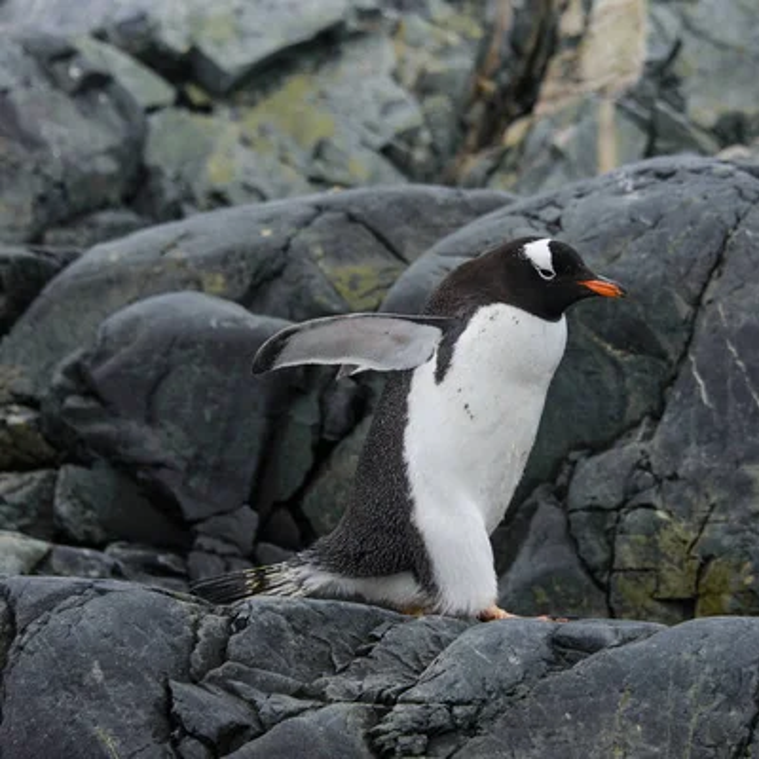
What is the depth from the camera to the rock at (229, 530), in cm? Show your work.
Opposite edges: (193, 529), (257, 528)
True size parallel to the image plane: about 31.1 cm
Size in pixels = sqrt((257 - 193)^2 + (529 - 528)^2) = 64 px
Focal length: about 3140 px
Distance = focal length * true size / size in pixels = 3140 * 31.1 / 64 = 1525.8 cm
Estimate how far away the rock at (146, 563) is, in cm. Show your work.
Opposite edges: (105, 553), (187, 572)
True size parallel to the image plane: about 39.9 cm
Size in pixels = sqrt((187 - 105)^2 + (572 - 553)^2) = 84 px
Distance = focal length * true size / size in pixels = 3140 * 39.9 / 84 = 1491.5 cm
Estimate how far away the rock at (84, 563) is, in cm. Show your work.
Opposite edges: (35, 569), (123, 575)
True size parallel to the image plane: about 37.1 cm
Size in pixels = sqrt((123 - 35)^2 + (575 - 569)^2) = 88 px
Distance = focal length * true size / size in pixels = 3140 * 37.1 / 88 = 1323.8 cm
